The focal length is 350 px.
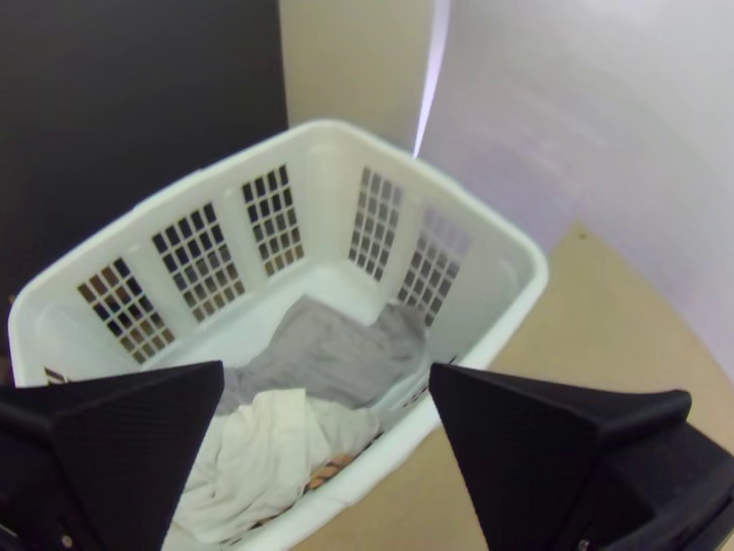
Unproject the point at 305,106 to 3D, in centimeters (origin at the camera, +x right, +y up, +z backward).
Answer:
(-18.0, 52.8, -99.6)

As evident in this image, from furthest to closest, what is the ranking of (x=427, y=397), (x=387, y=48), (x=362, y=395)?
(x=387, y=48) → (x=362, y=395) → (x=427, y=397)

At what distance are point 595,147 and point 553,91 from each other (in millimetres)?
111

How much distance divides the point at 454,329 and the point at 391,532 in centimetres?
32.8

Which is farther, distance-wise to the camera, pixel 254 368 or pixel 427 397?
pixel 254 368

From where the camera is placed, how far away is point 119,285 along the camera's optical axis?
39.2 cm

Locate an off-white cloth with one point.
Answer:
[259, 449]

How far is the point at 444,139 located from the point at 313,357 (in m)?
0.52

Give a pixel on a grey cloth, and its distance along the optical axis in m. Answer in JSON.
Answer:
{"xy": [339, 352], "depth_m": 0.473}

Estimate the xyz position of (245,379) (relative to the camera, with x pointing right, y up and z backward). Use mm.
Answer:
(-178, -154, -483)

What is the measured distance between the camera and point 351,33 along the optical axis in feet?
2.27

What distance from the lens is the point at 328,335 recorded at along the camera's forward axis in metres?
0.49

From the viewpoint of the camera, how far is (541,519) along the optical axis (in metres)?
0.05

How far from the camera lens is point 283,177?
0.51 m

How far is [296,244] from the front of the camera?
612 millimetres

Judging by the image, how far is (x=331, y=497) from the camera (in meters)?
0.21

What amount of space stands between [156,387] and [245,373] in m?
0.47

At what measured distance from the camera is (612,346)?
0.32 meters

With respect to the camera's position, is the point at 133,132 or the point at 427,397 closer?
the point at 427,397
